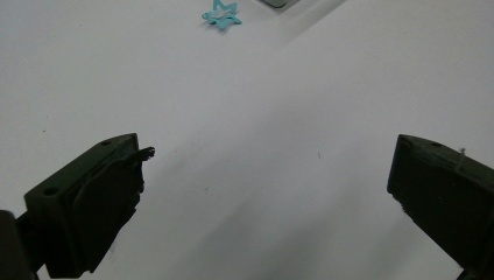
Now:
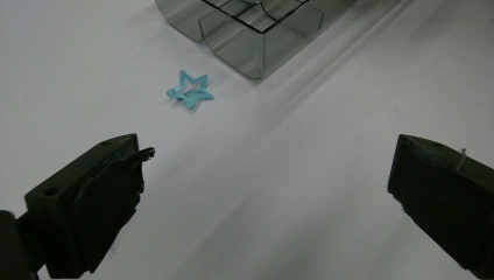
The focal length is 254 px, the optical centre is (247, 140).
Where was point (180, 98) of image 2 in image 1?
[213, 22]
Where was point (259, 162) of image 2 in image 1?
[280, 71]
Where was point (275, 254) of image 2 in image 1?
[291, 135]
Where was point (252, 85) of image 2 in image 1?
[275, 13]
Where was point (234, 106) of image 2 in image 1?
[260, 29]
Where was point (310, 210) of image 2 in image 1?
[322, 106]
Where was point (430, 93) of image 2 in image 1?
[437, 20]
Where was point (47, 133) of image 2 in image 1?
[100, 49]
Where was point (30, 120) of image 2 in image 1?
[86, 39]
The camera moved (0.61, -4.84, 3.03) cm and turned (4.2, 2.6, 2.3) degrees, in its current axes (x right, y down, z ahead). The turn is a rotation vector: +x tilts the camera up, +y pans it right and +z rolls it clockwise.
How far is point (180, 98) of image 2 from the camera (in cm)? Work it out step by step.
In image 1: (213, 22)
Lens distortion: small
Corrected for the turn = (213, 22) rotated by (-4.2, -2.6, -2.3) degrees = (198, 45)
Disparity in y = 45 - 98 = -53 px
Pixels from centre = 45 - 140 = -95 px
Depth = (focal length × move down - pixels from centre × move ahead) / disparity = (254 × (-4.84) - (-95) × 3.03) / (-53) = (-1229.36 - (-287.85)) / (-53) = -941.51 / (-53) = 17.8 cm
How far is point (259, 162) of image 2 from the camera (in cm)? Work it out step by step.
In image 1: (280, 71)
Lens distortion: small
Corrected for the turn = (280, 71) rotated by (-4.2, -2.6, -2.3) degrees = (266, 90)
Disparity in y = 90 - 162 = -72 px
Pixels from centre = 90 - 140 = -50 px
Depth = (focal length × move down - pixels from centre × move ahead) / disparity = (254 × (-4.84) - (-50) × 3.03) / (-72) = (-1229.36 - (-151.5)) / (-72) = -1077.86 / (-72) = 15.0 cm
